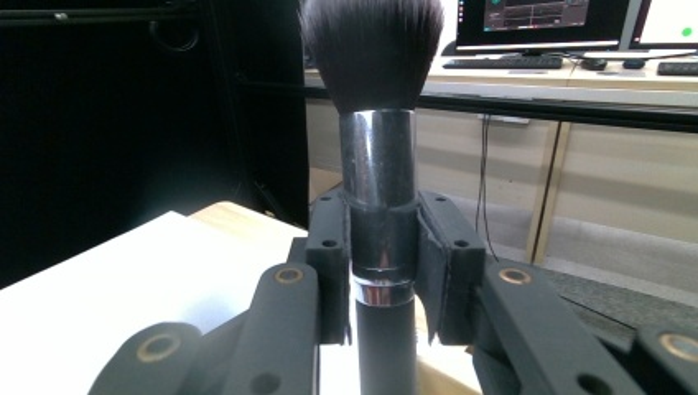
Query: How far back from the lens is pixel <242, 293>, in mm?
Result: 426 mm.
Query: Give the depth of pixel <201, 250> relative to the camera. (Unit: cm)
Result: 51.2 cm.
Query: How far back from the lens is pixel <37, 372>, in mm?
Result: 345 mm.
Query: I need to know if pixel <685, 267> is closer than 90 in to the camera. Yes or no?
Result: Yes.
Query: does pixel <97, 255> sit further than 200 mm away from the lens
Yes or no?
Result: Yes.
